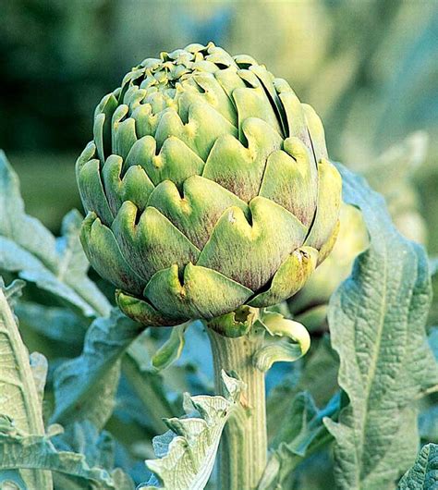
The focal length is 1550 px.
<question>Where along the depth axis is the serrated leaf at (93, 372), counting from the camera? Tell me briefly.</question>
<answer>Approximately 26.8 inches.</answer>
<question>For this image, determine the depth of the artichoke at (206, 188). Tell me briefly.</question>
<answer>Roughly 21.7 inches from the viewpoint.</answer>
<question>Which is closer: the surface at (338, 309), the surface at (219, 256)? Answer in a sentence.</question>
<answer>That would be the surface at (219, 256).</answer>
